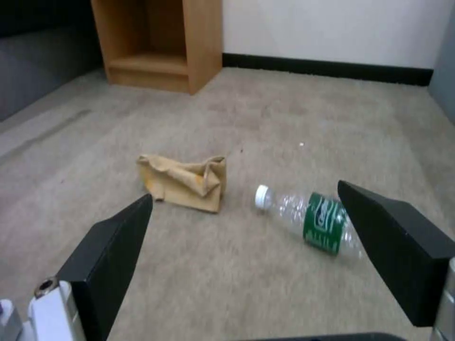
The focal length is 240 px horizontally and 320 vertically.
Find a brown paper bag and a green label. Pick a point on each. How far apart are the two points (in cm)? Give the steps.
Brown paper bag: at (192, 185), depth ≈ 42.2 cm
Green label: at (324, 221), depth ≈ 33.9 cm
Gap in the image plane ≈ 20.8 cm
Depth gap = 42.2 - 33.9 = 8.3 cm
Straight-line distance = √(gap in the image plane² + depth gap²) = √(20.8² + 8.3²) = 22.4 cm
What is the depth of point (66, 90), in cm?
92.0
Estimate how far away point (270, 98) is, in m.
0.81
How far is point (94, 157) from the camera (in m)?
0.58
